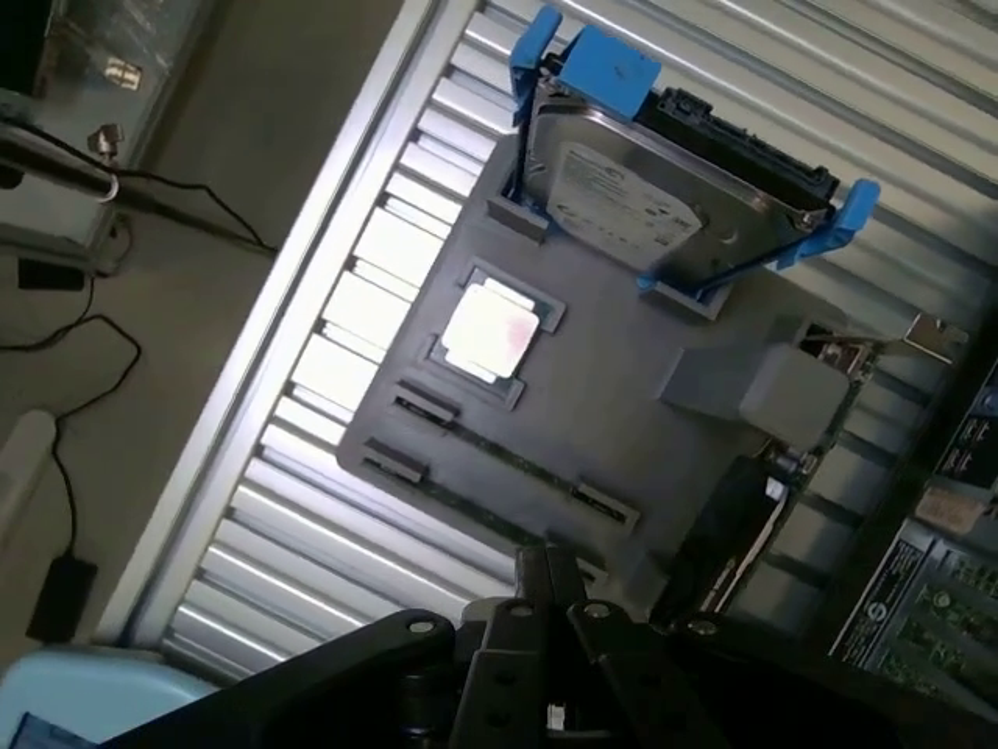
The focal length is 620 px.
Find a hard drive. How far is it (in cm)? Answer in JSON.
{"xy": [677, 194], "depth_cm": 21.1}
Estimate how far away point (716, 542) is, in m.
0.279
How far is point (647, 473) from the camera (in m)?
0.337
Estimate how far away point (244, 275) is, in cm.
116.2
